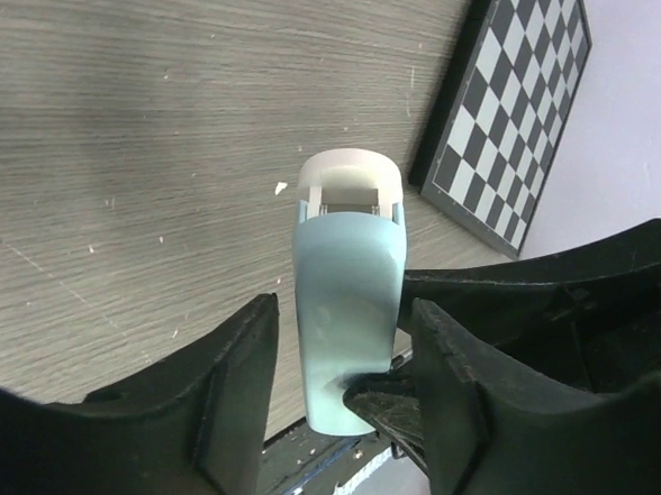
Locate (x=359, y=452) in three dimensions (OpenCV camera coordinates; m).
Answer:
(0.029, 0.203, 0.479)

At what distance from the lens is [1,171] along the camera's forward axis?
188mm

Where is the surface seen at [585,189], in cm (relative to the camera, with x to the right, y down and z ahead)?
(36.7, -8.4, 68.1)

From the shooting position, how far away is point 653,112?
0.609m

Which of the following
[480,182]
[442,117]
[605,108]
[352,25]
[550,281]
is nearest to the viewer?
[550,281]

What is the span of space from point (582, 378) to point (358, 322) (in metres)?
0.100

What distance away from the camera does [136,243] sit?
0.782 ft

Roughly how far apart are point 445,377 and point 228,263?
21.1 cm

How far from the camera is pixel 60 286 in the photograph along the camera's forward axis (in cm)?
21.6

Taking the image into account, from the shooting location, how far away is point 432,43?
383mm

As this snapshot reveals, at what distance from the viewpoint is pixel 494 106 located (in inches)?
17.81

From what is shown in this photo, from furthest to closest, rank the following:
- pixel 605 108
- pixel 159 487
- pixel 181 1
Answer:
pixel 605 108 > pixel 181 1 > pixel 159 487

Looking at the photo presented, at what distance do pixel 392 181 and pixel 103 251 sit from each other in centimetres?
15.6

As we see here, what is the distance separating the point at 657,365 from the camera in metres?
0.162

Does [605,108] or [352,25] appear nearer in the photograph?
[352,25]

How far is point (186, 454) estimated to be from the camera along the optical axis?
68mm

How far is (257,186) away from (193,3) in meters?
0.101

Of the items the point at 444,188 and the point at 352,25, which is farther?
the point at 444,188

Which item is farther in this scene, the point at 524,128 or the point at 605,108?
the point at 605,108

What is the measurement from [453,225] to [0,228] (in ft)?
1.337

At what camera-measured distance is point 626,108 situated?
628 millimetres

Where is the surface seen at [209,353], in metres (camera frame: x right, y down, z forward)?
(-0.024, 0.021, 0.097)

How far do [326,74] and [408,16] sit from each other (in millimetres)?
96
